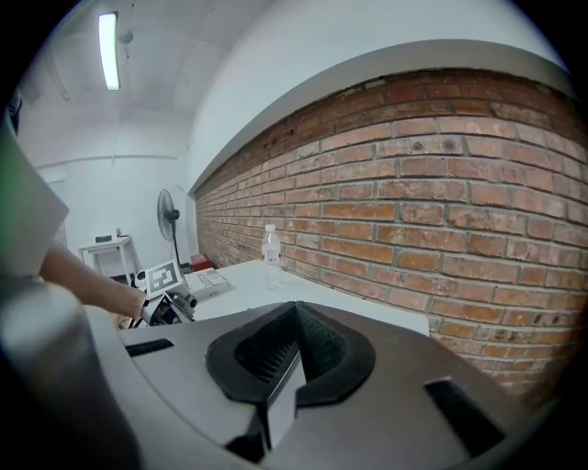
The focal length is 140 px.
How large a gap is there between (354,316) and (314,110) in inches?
25.63

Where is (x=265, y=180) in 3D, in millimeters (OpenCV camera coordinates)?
(-154, -279, 690)

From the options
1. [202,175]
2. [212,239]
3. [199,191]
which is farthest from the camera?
[199,191]

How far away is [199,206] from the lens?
6.487 feet

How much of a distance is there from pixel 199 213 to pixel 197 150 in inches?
40.62

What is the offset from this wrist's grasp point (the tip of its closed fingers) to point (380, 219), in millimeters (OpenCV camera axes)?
(244, -91, 240)

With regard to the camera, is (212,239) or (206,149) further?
(212,239)

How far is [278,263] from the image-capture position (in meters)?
0.456

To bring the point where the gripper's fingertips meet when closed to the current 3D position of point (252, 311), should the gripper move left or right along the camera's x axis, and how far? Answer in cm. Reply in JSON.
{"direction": "left", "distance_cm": 2.4}

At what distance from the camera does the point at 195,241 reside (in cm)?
242.6

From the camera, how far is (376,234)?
359mm

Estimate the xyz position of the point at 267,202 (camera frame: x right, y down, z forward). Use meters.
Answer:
(-0.136, -0.159, 0.688)

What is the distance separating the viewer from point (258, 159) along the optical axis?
0.717m

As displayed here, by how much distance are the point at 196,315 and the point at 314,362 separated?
0.398 metres

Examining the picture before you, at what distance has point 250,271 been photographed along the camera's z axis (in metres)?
0.633

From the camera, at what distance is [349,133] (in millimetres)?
371

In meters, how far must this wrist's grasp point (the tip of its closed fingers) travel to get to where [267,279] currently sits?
0.387

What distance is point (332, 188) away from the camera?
0.440m

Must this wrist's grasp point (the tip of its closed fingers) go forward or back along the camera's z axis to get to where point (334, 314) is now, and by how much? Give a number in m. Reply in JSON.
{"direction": "back", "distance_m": 0.020}

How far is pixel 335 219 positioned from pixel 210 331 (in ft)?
1.429

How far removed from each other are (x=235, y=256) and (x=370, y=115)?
1147 millimetres

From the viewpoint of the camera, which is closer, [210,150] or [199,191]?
[210,150]

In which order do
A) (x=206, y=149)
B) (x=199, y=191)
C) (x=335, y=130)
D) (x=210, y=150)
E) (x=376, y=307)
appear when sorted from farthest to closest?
(x=199, y=191) > (x=206, y=149) > (x=210, y=150) > (x=335, y=130) > (x=376, y=307)

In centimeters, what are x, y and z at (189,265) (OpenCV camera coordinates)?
(-211.5, 64.7, 238.1)

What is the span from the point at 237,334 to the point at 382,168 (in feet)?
1.464

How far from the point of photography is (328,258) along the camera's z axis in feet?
1.557
